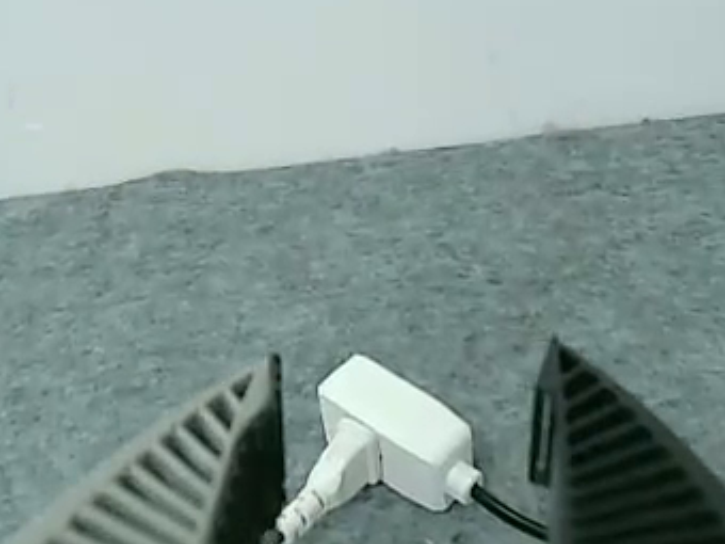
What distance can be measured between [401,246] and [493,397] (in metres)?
0.10

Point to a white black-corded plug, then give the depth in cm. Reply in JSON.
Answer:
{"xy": [397, 438], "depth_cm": 28.9}

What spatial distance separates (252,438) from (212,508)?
0.044ft

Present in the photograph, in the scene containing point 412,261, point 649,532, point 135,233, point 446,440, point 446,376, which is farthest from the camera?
point 135,233

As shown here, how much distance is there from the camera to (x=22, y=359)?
37.3 cm

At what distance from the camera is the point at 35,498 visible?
0.32 metres

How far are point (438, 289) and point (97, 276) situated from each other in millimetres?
145

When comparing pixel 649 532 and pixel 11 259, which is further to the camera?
pixel 11 259

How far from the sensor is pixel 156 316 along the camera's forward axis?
0.39 meters

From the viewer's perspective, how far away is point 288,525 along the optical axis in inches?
10.91

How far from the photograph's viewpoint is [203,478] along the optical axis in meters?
0.10

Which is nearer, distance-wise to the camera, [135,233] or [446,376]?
[446,376]

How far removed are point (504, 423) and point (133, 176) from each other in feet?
0.77

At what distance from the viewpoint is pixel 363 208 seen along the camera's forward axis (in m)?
0.43

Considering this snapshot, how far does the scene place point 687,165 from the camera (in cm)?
43.2

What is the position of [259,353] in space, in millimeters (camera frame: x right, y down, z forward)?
(-39, 30, 363)

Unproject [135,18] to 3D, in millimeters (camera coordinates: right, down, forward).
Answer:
(-100, -111, 418)

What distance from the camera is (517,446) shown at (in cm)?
31.5
